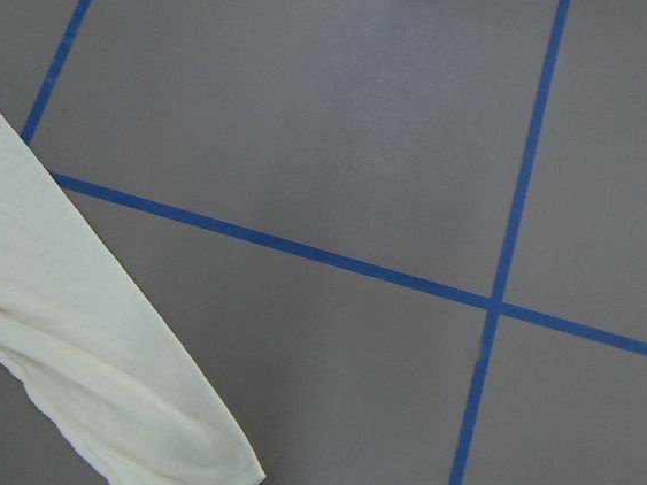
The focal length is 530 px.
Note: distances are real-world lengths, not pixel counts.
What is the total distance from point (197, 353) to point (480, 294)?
227 mm

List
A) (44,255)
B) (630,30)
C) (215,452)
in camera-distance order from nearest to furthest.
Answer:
(215,452)
(44,255)
(630,30)

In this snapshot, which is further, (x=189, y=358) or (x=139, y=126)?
(x=139, y=126)

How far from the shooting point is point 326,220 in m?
0.429

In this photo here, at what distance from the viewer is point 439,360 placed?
0.413m

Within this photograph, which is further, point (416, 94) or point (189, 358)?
point (416, 94)

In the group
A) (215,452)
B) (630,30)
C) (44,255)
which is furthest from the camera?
(630,30)

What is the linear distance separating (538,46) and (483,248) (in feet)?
0.621

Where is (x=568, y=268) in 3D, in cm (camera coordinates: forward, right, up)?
(42.6, 19.9, -2.1)

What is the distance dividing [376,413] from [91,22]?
0.399m

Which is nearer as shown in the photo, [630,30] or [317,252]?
[317,252]

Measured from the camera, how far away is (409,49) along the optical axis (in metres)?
0.456

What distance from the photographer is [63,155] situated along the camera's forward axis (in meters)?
0.435

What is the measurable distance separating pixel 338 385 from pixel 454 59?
0.954 ft

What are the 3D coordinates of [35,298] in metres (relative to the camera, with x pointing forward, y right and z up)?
(0.416, -0.222, -0.043)

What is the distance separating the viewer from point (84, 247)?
0.422m

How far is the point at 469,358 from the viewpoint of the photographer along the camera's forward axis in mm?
413

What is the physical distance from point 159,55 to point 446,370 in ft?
1.148

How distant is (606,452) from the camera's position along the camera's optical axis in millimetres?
403

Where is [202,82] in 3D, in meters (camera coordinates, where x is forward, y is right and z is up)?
(0.447, -0.101, 0.134)

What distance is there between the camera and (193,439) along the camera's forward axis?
397mm

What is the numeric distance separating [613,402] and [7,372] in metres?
0.464

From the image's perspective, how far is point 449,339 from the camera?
415 millimetres
